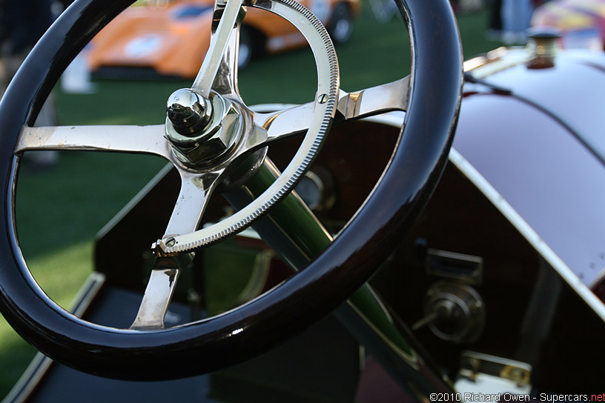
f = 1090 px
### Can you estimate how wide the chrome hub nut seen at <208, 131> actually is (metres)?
0.063 m

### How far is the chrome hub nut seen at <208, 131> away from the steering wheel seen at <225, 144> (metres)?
0.018 m

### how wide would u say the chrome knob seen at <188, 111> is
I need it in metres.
0.037 m

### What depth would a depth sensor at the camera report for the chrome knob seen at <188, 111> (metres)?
0.871 m

